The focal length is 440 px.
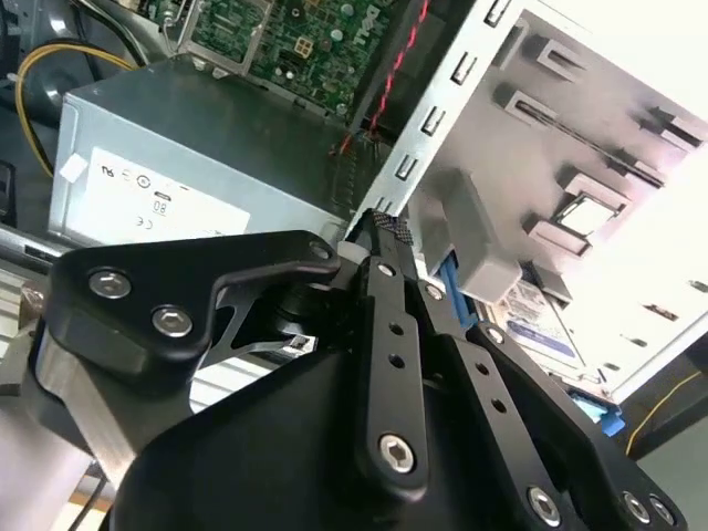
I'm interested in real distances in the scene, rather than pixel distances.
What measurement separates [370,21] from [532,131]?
148 millimetres

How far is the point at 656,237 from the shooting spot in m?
0.39

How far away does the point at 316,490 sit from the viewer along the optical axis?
0.199 ft

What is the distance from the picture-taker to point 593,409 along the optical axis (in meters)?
0.28

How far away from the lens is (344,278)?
11.8cm

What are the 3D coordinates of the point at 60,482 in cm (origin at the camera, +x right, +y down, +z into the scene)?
(-26.1, 19.7, 38.8)

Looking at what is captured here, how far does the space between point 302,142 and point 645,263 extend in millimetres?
341

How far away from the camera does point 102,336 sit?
0.220 ft

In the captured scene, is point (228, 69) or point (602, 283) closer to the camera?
point (228, 69)

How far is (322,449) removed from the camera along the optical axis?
0.221 feet

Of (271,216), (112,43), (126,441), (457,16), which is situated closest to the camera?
(126,441)

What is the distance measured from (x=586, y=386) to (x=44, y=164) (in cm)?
38.4

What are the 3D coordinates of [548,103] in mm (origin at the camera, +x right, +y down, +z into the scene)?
(146, -120, 325)

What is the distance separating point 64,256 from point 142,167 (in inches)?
5.86

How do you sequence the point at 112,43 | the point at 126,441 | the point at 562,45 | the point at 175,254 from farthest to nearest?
the point at 112,43 → the point at 562,45 → the point at 175,254 → the point at 126,441

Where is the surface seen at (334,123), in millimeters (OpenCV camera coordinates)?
(-13, -106, 331)

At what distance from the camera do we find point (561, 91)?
12.64 inches

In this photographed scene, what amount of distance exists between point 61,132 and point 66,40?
5.18 inches

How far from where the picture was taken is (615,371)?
0.48 m

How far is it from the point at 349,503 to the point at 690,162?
0.42m

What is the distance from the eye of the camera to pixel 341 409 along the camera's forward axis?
0.08 meters

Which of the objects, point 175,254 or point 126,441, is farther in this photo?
point 175,254
